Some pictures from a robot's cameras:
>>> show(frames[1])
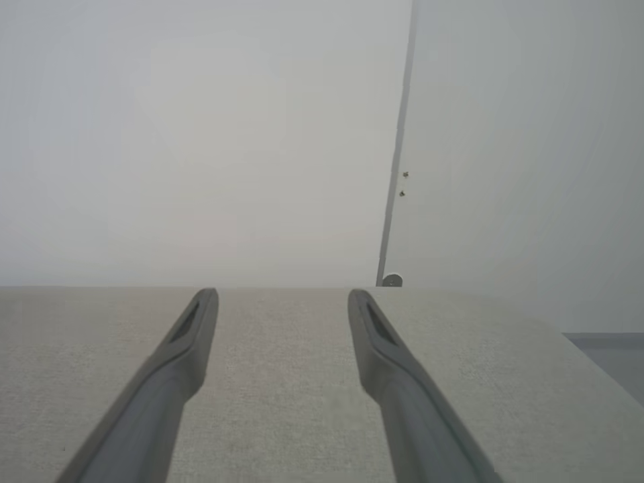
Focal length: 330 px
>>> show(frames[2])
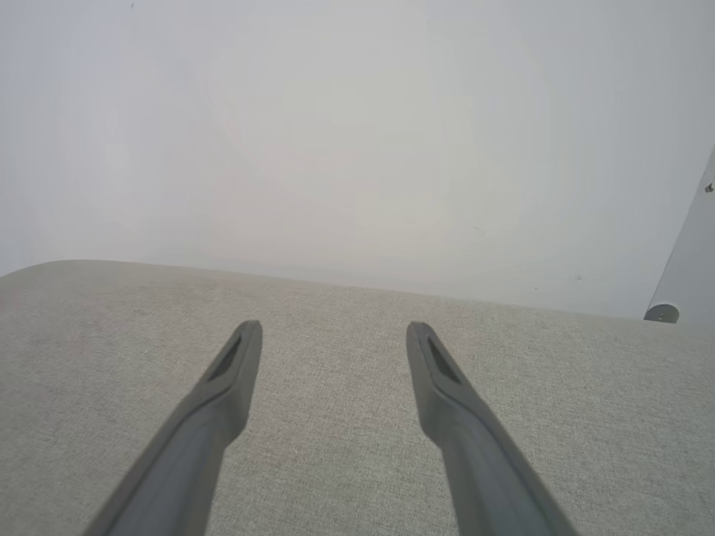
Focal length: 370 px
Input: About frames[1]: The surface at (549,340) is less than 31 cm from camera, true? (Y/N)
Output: N.
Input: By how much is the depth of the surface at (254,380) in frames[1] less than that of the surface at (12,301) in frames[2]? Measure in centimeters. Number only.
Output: 13.1
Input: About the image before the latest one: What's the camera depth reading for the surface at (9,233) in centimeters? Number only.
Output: 55.7
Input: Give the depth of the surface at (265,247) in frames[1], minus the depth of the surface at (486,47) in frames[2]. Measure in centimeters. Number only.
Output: 17.3
